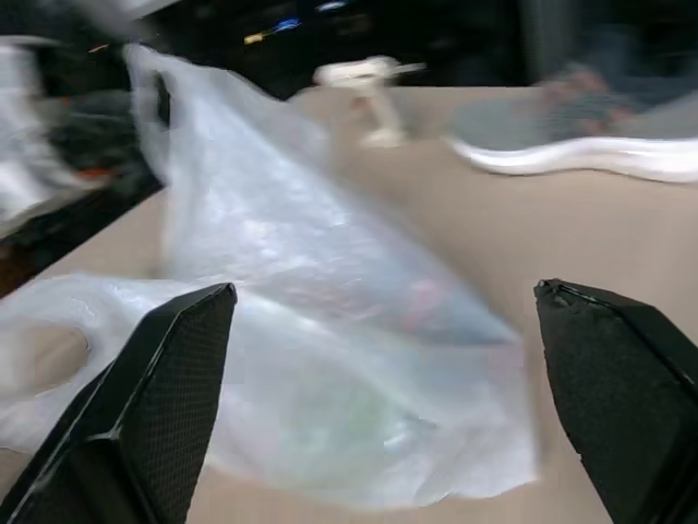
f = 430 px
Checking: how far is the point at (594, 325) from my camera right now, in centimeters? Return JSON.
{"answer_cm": 7.8}
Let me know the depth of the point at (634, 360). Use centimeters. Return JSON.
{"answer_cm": 6.8}
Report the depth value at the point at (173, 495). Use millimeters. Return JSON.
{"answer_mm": 67}
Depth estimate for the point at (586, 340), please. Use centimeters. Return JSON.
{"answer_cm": 8.0}
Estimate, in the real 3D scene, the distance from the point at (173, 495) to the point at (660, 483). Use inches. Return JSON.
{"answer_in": 2.9}
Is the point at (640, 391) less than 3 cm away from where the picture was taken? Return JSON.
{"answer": false}
